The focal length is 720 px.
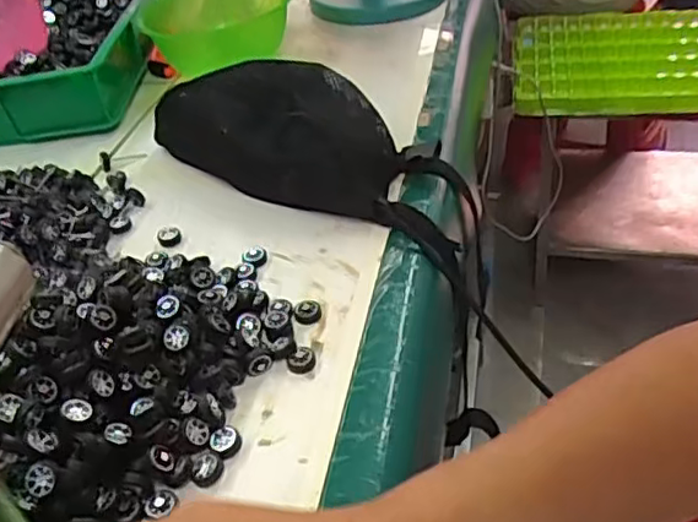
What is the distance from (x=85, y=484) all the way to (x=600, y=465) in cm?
27.4

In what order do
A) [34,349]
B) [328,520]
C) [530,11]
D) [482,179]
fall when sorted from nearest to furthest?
[328,520] < [34,349] < [482,179] < [530,11]

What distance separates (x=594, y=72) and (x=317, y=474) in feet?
4.009

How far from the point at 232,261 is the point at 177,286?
6.5cm

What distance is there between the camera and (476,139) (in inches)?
50.31

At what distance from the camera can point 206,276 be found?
54.6 centimetres

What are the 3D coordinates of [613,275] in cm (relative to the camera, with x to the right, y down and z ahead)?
(56.0, 2.9, 154.7)

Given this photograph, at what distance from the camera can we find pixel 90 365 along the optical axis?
439mm

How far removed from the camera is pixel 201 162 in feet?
2.273

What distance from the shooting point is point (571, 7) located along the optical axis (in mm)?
1702

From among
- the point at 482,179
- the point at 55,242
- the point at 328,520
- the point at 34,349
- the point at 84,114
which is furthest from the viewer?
the point at 482,179

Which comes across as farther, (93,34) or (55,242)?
(93,34)

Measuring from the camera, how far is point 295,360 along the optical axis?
490 millimetres

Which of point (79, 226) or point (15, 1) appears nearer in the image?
point (79, 226)

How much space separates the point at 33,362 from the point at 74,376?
0.025 meters

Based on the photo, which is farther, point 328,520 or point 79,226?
point 79,226

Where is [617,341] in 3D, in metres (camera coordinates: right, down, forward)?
(0.588, 0.175, 1.608)

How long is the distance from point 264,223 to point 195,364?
186 mm

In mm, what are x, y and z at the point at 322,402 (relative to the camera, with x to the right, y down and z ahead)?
(-17, 91, 466)

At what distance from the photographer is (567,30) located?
1600 mm

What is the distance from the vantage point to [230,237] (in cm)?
61.8

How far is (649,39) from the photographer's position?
59.60 inches

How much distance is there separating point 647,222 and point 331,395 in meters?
1.286
